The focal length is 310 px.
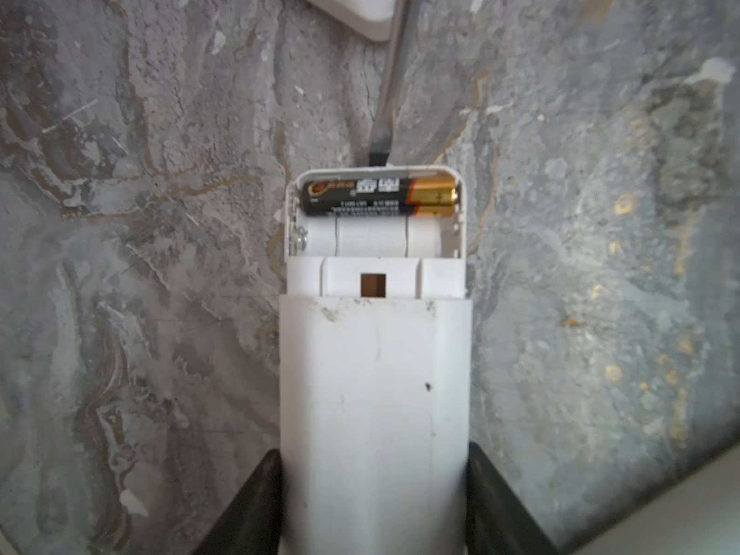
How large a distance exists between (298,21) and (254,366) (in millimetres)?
107

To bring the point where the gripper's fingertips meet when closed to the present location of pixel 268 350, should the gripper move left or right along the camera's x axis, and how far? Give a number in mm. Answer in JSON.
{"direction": "left", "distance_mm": 34}

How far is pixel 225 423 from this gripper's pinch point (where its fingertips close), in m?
0.052

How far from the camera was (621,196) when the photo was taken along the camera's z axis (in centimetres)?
8.9

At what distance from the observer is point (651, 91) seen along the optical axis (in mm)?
88

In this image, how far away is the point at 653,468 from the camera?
0.288 ft

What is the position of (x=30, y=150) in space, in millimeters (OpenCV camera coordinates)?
(-129, -45, 119)

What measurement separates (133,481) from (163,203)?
97 millimetres

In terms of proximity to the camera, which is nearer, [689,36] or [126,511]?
[689,36]

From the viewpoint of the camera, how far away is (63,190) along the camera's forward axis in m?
0.117

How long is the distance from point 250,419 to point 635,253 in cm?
12.9

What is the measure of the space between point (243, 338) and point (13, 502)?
120mm

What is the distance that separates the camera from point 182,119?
0.359 feet

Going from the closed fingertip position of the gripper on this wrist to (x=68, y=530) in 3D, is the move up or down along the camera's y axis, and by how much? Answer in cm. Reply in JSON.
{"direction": "down", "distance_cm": 3.9}

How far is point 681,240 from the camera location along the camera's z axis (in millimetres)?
87

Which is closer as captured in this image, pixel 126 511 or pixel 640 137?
pixel 640 137

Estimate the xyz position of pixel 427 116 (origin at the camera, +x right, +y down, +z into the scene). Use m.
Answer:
(0.017, -0.046, 0.097)

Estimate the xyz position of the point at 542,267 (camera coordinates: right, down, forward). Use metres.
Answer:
(0.051, -0.003, 0.092)

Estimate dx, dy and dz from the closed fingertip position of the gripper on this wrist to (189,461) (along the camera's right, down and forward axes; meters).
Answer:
(-0.064, 0.008, 0.018)

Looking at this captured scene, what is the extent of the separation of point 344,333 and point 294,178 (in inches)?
2.05

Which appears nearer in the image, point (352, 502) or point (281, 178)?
point (352, 502)

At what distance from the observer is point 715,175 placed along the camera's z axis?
0.086 m

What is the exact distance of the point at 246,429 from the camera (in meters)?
0.107

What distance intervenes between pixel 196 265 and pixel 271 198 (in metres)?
0.035

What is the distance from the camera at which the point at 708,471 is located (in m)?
0.083
